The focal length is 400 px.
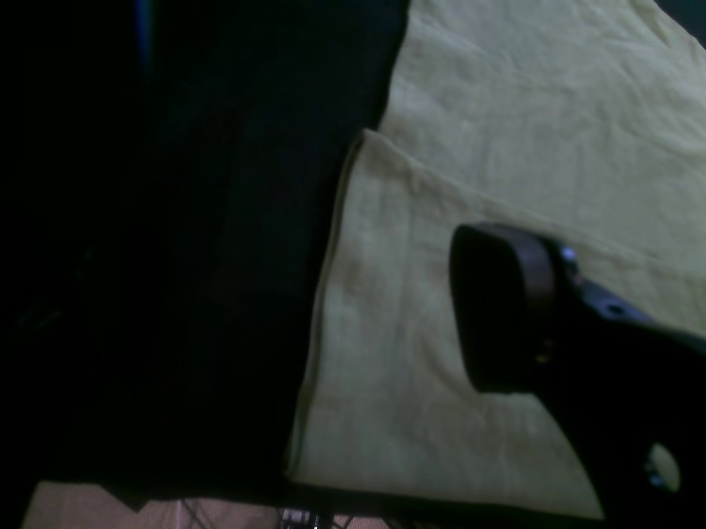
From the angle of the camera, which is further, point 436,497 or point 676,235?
point 676,235

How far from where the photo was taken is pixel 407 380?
0.605 feet

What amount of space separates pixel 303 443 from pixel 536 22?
260mm

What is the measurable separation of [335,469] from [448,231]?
0.396ft

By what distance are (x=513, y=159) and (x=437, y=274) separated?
0.081 meters

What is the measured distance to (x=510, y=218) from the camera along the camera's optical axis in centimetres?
21.8

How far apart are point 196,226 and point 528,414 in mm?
181

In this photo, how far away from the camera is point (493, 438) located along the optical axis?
0.645ft

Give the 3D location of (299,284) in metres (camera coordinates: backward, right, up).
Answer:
(-0.172, -0.023, -0.009)

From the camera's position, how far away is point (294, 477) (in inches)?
6.33

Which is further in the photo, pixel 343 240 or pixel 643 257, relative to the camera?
pixel 643 257

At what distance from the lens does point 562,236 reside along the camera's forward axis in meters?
0.230

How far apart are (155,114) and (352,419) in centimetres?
15.2

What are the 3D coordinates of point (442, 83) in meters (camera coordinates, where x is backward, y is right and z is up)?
(-0.210, 0.045, 0.093)

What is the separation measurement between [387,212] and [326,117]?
52 mm

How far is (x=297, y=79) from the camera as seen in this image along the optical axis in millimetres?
182

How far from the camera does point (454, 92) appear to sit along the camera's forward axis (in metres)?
0.212

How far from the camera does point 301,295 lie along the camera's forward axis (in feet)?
0.562

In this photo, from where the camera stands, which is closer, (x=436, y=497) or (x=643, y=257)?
(x=436, y=497)

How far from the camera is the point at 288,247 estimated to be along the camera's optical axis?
6.76 inches

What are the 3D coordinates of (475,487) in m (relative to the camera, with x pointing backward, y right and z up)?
(-0.191, 0.057, -0.104)
